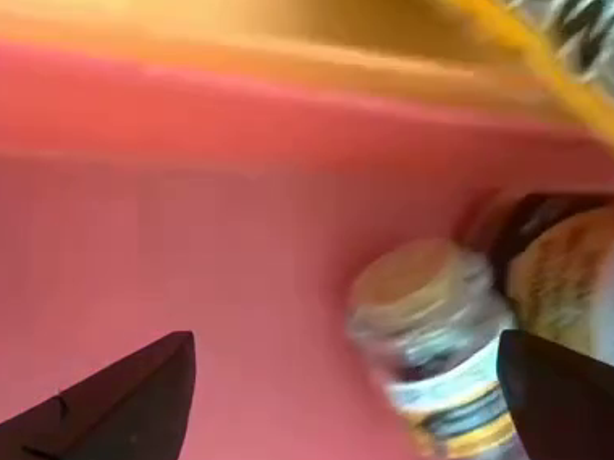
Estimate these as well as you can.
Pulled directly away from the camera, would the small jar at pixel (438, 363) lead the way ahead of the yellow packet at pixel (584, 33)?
yes
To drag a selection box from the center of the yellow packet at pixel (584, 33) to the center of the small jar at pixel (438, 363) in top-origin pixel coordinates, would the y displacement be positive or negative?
positive
